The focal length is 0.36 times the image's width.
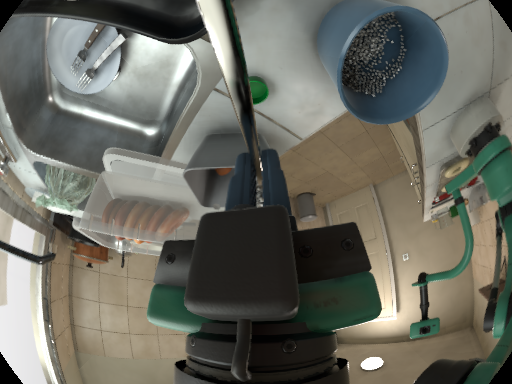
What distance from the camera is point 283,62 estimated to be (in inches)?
5.66

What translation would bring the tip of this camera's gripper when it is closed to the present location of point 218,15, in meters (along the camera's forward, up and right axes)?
(-0.082, 0.044, -0.016)

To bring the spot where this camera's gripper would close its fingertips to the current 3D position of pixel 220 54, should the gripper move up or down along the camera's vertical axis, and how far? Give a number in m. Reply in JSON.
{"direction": "up", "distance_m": 0.035}

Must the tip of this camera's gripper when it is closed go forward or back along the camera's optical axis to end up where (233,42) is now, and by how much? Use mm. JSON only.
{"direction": "back", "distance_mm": 71}

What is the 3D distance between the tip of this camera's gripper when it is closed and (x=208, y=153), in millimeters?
94

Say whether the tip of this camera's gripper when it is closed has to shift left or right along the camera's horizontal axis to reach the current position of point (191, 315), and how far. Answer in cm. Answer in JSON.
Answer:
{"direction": "left", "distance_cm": 2.1}

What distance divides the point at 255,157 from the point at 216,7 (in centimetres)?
8.4

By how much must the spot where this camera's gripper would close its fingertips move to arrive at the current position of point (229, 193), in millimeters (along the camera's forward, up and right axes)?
(-33, -22, -15)

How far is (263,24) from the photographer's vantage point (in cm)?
10.8

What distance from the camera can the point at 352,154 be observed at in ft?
5.67

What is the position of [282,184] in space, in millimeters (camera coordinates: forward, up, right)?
(90, 4, 13)

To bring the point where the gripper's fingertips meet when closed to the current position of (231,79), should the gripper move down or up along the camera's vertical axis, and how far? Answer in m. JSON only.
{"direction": "up", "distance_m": 0.028}

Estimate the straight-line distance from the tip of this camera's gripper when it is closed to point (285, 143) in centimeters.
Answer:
14.7

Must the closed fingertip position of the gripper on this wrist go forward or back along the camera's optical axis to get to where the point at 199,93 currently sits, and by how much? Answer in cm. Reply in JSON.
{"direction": "forward", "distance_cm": 4.4}

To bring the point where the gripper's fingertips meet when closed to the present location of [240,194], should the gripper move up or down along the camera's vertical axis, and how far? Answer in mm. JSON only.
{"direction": "down", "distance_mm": 23}

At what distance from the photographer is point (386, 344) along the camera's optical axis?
1.46m

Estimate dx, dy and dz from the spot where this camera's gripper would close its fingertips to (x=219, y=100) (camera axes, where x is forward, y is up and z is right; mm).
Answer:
(57, 81, -43)

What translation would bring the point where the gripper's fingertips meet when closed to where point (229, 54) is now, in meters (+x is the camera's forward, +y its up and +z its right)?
(-0.066, 0.035, -0.013)
